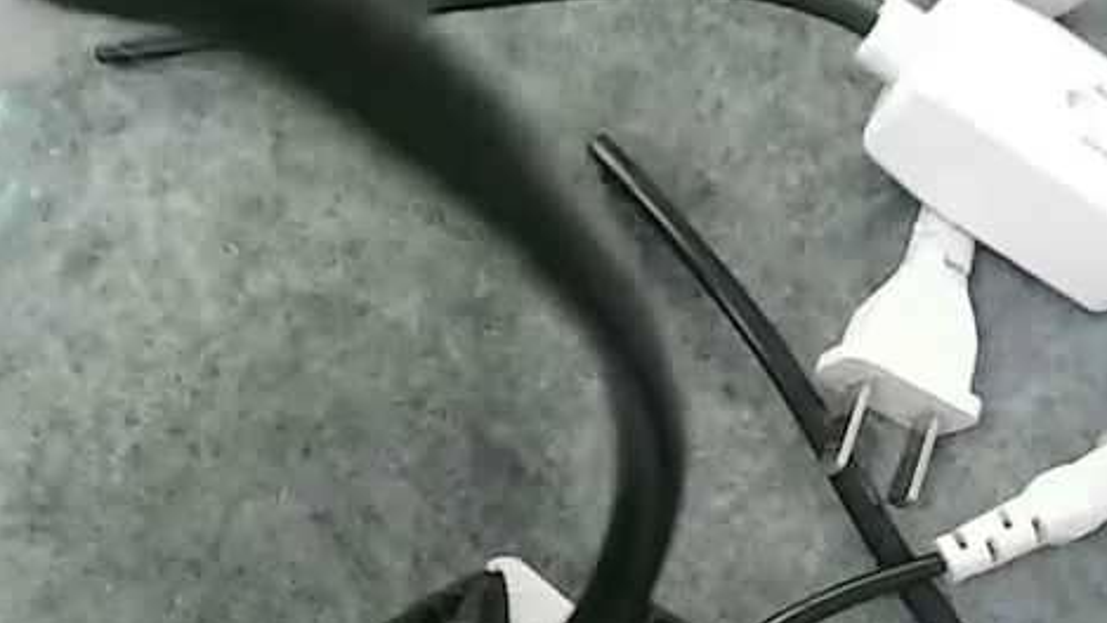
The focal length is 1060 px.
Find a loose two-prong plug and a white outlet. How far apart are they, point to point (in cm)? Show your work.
Loose two-prong plug: at (905, 366), depth: about 15.9 cm
White outlet: at (1035, 140), depth: about 15.2 cm
Difference in the image plane: about 3.6 cm
Depth difference = 15.9 - 15.2 = 0.7 cm
Total distance = sqrt(difference in the image plane^2 + depth difference^2) = sqrt(3.6^2 + 0.7^2) = 3.7 cm
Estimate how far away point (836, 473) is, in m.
0.17
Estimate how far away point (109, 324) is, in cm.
17.1
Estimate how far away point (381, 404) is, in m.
0.17
